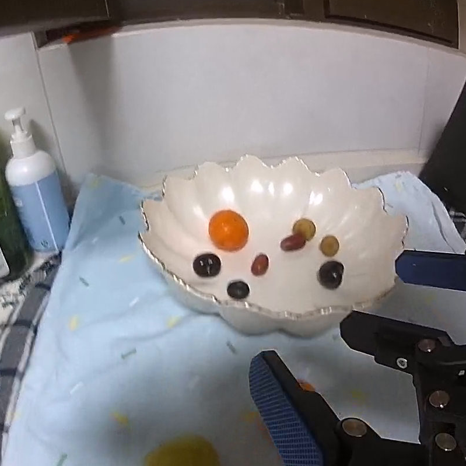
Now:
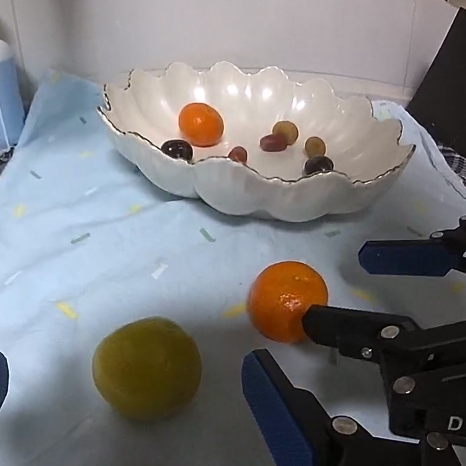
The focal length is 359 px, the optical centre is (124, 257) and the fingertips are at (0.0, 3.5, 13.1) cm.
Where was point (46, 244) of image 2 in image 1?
[100, 357]
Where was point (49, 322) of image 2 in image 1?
[106, 427]
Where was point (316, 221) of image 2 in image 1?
[324, 330]
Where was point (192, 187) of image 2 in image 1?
[217, 311]
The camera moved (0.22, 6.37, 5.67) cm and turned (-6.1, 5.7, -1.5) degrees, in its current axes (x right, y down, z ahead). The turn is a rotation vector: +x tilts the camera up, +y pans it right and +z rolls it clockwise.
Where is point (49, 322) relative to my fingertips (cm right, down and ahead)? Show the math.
In image 1: (106, 427)
Lens distortion: too large to triangulate
Depth by eye ≈ 20.3 cm
Right of the camera ≈ -4.4 cm
Down from the camera ≈ 3.7 cm
Offset = (right, down, depth) - fingertips = (-4.4, 3.7, 20.3) - (0.0, 3.5, 13.1) = (-4.4, 0.2, 7.2) cm
Between the fingers? no
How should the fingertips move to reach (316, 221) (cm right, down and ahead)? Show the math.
In image 1: (324, 330)
Lens distortion: too large to triangulate
Depth by eye ≈ 25.4 cm
Right of the camera ≈ 15.2 cm
Down from the camera ≈ -2.8 cm
Offset = (right, down, depth) - fingertips = (15.2, -2.8, 25.4) - (0.0, 3.5, 13.1) = (15.2, -6.3, 12.3) cm
Between the fingers? no
